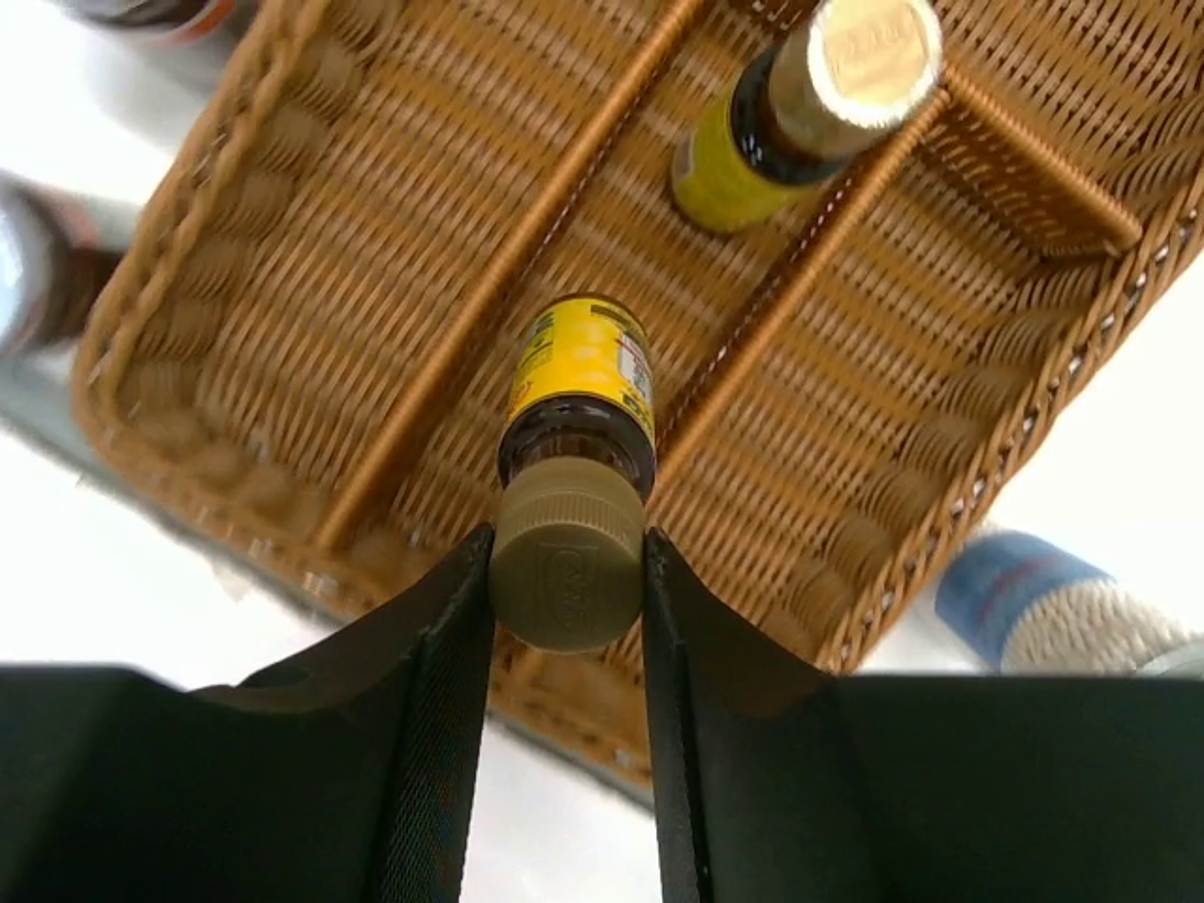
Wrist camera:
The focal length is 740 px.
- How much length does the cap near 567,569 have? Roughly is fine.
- 4 cm
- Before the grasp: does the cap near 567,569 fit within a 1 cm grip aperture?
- no
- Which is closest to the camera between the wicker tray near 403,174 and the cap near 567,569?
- the cap
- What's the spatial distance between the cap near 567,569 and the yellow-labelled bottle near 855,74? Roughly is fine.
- 11 cm
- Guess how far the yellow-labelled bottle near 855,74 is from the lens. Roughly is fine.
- 14 cm
